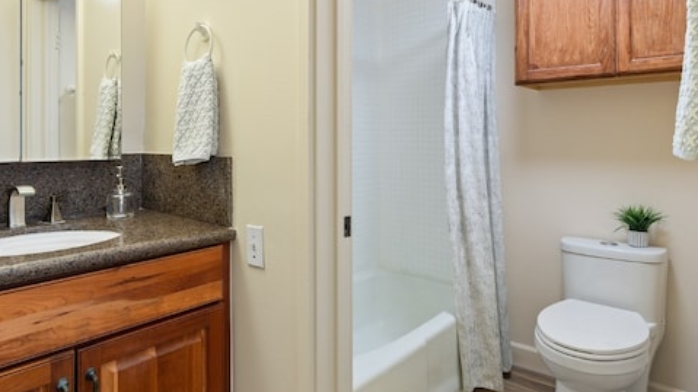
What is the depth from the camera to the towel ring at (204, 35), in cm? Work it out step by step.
Edges: (203, 23), (203, 55)
Real size across the view: about 10.4 cm
Size in pixels = 55 - 23 = 32 px
Focal length: about 440 px
Depth = focal length * real size / size in pixels = 440 * 10.4 / 32 = 143.0 cm
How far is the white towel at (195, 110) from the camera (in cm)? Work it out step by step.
Edges: (202, 56), (194, 163)
Real size across the view: about 32.6 cm
Size in pixels = sqrt((202 - 194)^2 + (163 - 56)^2) = 107 px
Depth = focal length * real size / size in pixels = 440 * 32.6 / 107 = 134.1 cm
